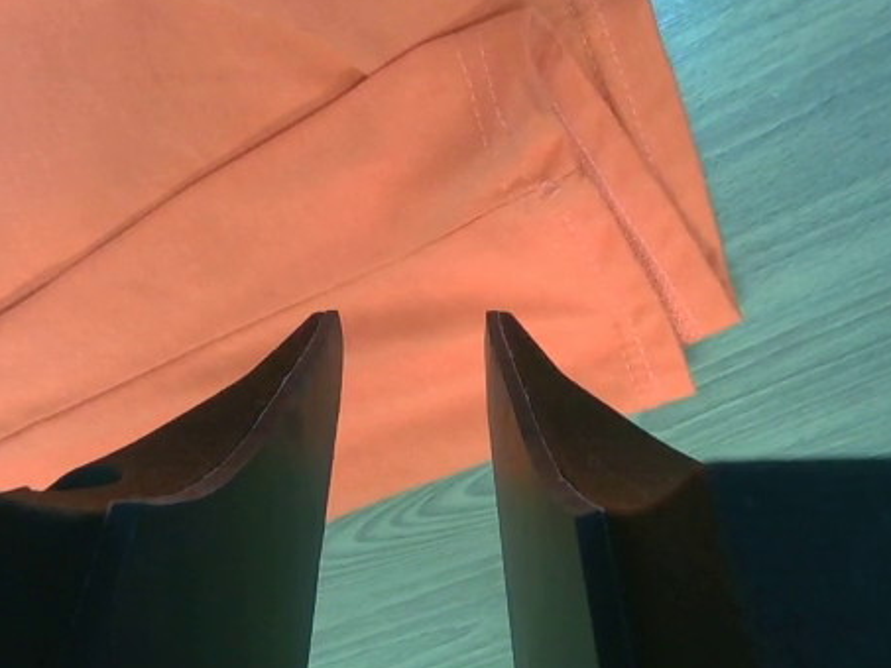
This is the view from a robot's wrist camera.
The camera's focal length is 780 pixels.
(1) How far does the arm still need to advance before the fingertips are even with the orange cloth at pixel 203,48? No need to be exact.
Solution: 7 cm
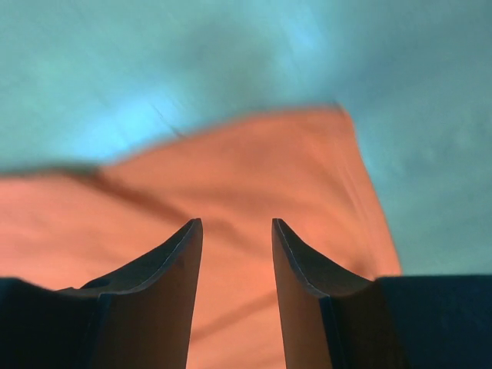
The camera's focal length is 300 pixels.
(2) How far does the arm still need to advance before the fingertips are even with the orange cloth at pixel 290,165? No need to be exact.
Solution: 6 cm
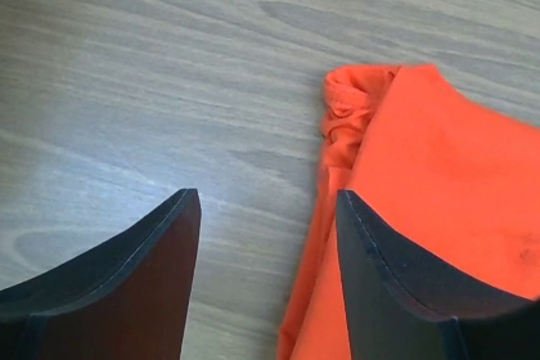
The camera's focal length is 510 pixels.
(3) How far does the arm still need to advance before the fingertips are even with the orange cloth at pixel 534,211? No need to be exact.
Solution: 6 cm
